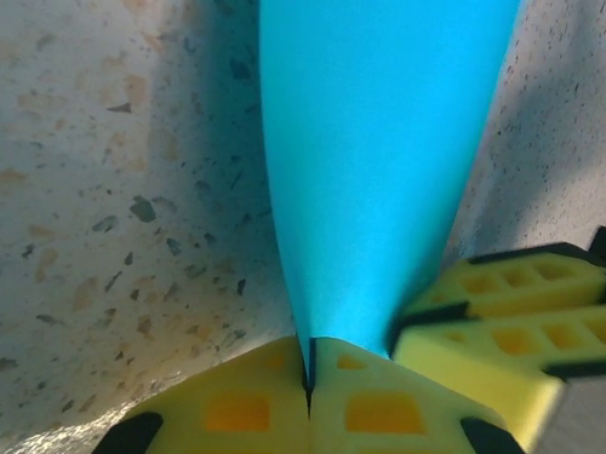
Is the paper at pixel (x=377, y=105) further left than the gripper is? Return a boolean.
false
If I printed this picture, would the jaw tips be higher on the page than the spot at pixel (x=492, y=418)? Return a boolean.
true
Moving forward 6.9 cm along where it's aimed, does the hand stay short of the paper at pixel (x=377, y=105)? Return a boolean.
false
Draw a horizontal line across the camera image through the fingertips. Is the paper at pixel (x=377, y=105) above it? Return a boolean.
true
